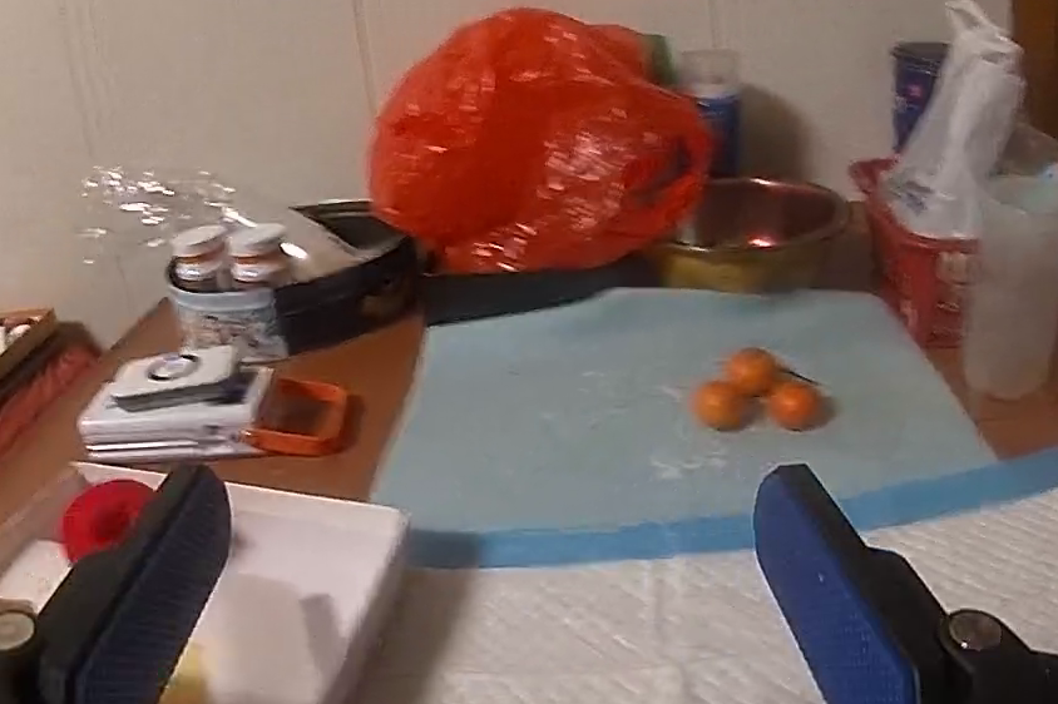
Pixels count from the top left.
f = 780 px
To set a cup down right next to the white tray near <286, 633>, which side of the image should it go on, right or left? Left
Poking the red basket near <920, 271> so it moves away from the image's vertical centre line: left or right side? Left
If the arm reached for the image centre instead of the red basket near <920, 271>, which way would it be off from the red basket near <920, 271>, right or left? Left
